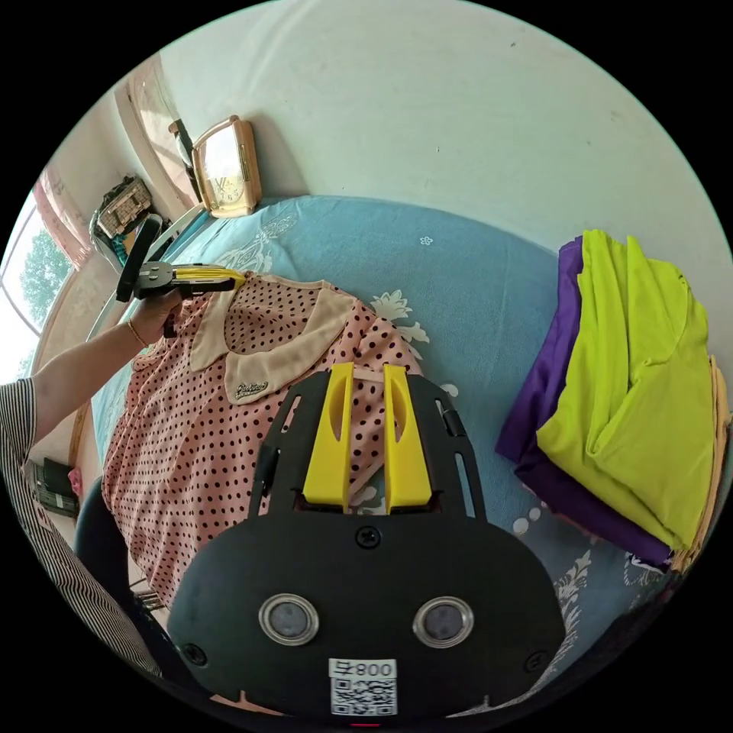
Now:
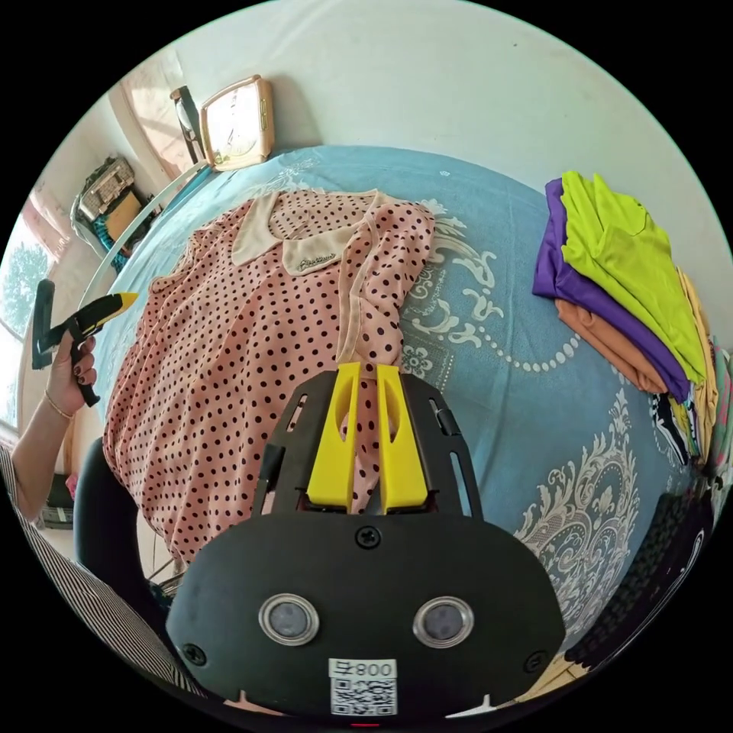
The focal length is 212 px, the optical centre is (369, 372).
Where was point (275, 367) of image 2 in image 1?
[210, 499]
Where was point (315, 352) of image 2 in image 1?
[239, 495]
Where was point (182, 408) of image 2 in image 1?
[154, 497]
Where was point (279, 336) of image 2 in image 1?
[213, 471]
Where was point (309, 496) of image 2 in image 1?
on the gripper
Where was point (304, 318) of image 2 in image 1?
[232, 457]
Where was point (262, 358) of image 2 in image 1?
[200, 489]
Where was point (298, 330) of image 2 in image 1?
[228, 469]
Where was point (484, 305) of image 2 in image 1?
hidden
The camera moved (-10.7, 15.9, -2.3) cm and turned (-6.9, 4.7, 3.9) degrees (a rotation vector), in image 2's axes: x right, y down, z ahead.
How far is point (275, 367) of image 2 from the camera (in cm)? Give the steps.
Match in image 1: (210, 499)
Lens distortion: too large to triangulate
Depth by eye ≈ 22.5 cm
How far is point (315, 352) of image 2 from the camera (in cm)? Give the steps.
Match in image 1: (239, 495)
Lens distortion: too large to triangulate
Depth by eye ≈ 23.3 cm
